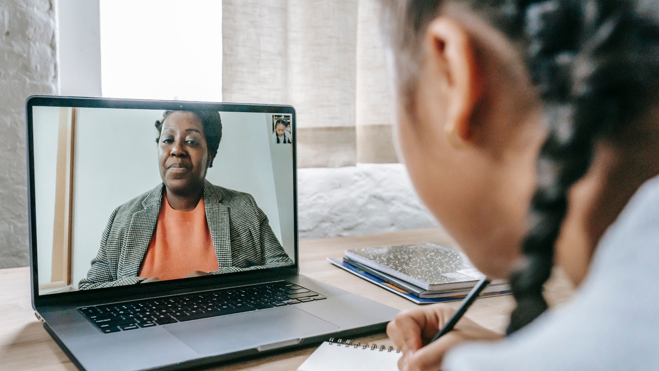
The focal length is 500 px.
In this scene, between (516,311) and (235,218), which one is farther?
(235,218)

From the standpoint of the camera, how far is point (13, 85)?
1021 mm

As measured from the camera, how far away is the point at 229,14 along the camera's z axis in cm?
118

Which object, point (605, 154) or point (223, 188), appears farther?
point (223, 188)

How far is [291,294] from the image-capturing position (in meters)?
0.70

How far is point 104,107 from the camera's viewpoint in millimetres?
687

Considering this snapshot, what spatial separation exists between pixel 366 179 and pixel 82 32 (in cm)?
80

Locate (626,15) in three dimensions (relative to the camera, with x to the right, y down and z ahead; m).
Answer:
(0.13, -0.08, 0.23)

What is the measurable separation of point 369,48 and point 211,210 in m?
0.83

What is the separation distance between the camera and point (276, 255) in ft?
2.65

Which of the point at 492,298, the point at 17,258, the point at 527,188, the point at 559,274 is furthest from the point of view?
the point at 17,258

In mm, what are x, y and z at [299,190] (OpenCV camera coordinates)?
(-81, 12, 1328)

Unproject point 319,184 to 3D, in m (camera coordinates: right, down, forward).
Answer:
(-0.03, 0.00, 1.35)

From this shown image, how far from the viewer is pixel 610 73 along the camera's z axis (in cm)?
22

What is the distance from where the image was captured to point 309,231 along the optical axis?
4.48 feet

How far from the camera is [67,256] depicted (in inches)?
25.8

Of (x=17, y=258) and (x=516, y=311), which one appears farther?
(x=17, y=258)

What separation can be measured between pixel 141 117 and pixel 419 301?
47 cm

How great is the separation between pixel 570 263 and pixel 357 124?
1154 mm

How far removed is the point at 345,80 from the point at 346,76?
1 cm

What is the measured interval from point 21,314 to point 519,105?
2.12 ft

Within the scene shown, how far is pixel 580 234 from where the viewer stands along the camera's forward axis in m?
0.28

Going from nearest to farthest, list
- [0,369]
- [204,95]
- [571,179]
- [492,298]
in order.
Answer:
[571,179], [0,369], [492,298], [204,95]
